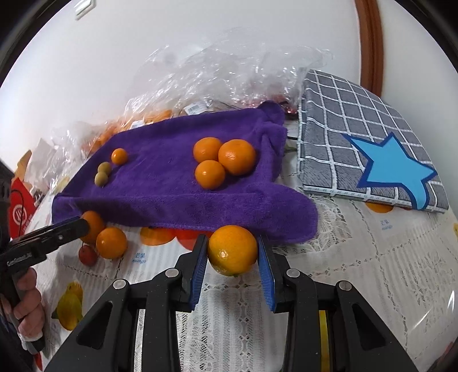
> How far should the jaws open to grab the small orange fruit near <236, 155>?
Measured across, the small orange fruit near <236, 155> comes to 0.039 m.
